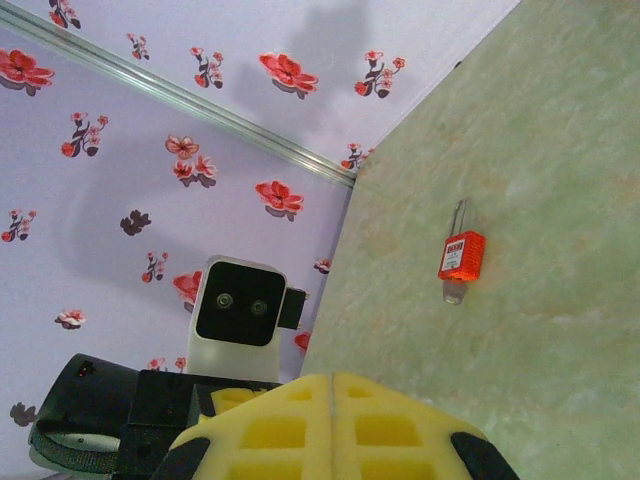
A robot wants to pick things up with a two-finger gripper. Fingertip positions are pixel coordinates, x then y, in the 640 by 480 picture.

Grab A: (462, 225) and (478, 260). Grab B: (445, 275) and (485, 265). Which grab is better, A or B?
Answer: B

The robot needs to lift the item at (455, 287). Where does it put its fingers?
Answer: [[457, 312], [479, 229]]

